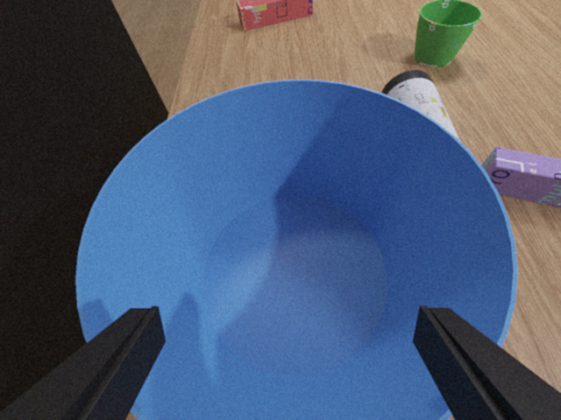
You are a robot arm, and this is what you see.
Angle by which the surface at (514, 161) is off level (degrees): 0°
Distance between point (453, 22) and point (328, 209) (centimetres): 33.6 cm
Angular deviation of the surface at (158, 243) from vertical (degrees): 16°
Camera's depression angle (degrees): 57°
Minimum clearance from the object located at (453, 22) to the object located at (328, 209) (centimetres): 23.4 cm
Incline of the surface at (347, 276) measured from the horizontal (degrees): 0°
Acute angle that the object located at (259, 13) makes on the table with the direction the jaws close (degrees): 17°
